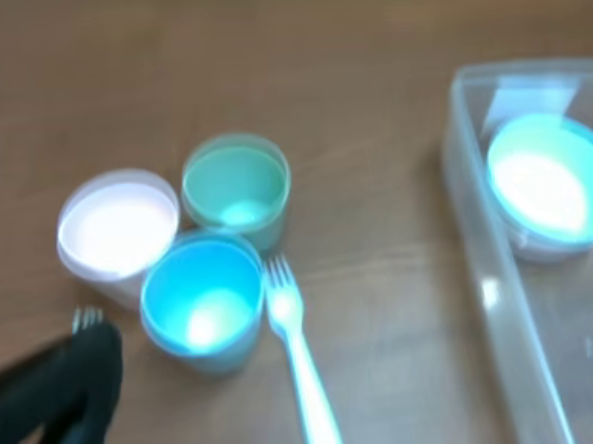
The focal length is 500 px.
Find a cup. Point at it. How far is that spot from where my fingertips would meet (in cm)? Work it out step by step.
Where the fingertips would meet: pixel (362, 346), depth ~ 9.5 cm
Cup: pixel (204, 282), depth ~ 37.2 cm
Ahead = object depth - fingertip depth = 37.2 - 9.5 = 27.7 cm
Right of the fingertips ~ -12.1 cm
Down from the fingertips ~ 5.0 cm
Total distance = sqrt(ahead**2 + right**2 + down**2) = sqrt(27.7**2 + (-12.1)**2 + 5.0**2) = 30.6 cm
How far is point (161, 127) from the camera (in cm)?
49.9
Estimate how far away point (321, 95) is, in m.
0.547
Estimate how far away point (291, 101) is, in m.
0.538
